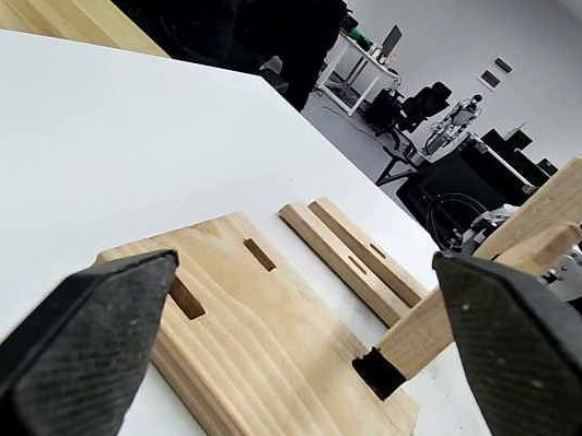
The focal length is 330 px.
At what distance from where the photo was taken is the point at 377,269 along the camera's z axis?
1.389 feet

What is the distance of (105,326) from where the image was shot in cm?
6.4

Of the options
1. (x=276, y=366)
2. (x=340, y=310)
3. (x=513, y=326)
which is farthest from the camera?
(x=340, y=310)

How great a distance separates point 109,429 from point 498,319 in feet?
0.262

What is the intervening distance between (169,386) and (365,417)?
13.9 centimetres

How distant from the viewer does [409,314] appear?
10.08 inches

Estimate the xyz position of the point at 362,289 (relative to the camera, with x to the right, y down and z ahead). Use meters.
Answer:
(0.081, 0.081, 0.370)

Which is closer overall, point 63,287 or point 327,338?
point 63,287

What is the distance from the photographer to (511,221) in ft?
0.774

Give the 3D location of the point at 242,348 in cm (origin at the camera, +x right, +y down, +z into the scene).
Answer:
(-3.2, 8.6, 21.7)

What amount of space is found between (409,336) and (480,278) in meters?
0.205

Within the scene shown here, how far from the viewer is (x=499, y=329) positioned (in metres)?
0.064

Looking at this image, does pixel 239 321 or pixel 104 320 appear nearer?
pixel 104 320

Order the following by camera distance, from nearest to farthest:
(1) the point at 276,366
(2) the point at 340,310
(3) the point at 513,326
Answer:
(3) the point at 513,326 < (1) the point at 276,366 < (2) the point at 340,310

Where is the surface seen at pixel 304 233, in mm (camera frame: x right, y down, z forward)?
(16, 19, 391)

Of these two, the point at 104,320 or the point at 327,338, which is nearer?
the point at 104,320

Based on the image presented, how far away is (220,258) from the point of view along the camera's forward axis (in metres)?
0.264

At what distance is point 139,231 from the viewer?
0.873ft

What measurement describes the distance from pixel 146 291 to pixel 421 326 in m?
0.229

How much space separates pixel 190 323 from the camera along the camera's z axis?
0.680 ft

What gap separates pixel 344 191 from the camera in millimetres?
580

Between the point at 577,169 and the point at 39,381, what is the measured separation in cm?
29.5

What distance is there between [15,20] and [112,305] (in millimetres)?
515
